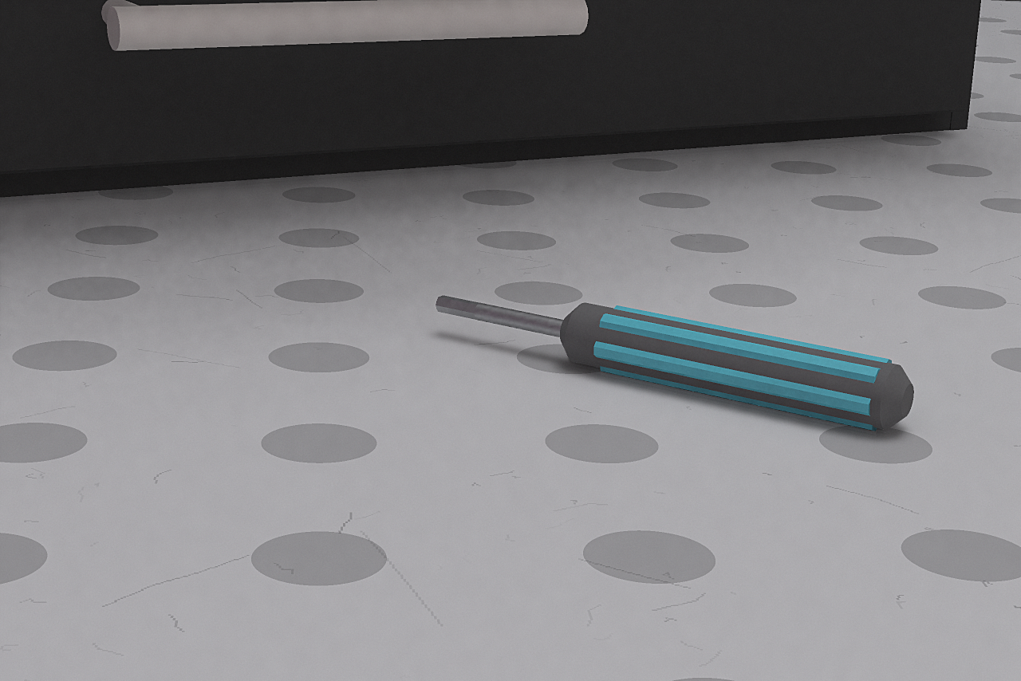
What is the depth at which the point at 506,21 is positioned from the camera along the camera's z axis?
513mm

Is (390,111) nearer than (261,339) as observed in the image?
No

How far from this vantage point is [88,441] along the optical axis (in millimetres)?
327

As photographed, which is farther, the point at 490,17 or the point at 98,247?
the point at 490,17

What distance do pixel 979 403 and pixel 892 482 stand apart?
0.173 ft

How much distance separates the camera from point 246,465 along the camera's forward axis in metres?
0.319

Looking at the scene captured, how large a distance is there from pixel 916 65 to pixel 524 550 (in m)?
0.392

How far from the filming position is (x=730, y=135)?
61.9cm

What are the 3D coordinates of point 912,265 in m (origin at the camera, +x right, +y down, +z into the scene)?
(0.102, -0.019, 0.472)

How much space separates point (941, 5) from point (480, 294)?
0.273 meters

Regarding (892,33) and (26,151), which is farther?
(892,33)

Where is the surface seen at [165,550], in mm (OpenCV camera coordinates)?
(-52, 32, 283)

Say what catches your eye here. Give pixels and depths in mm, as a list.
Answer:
- screwdriver (719,361): 358 mm

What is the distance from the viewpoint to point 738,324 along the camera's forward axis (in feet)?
1.360

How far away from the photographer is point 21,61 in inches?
19.18

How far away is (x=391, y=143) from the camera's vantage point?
54.6cm

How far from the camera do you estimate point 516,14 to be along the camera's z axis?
514 millimetres

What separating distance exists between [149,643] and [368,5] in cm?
27.4
